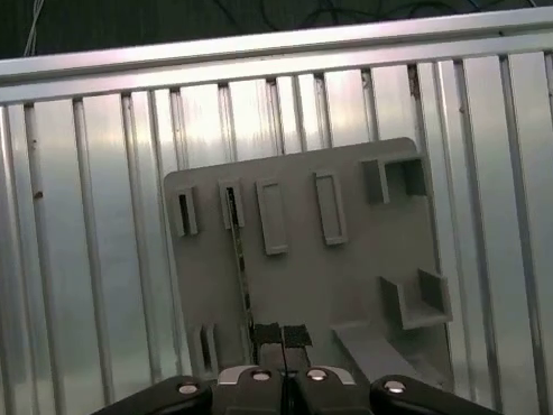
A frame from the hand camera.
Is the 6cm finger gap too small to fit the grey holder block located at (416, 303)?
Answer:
Nope.
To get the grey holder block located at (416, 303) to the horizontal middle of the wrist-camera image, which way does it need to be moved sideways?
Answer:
Left.
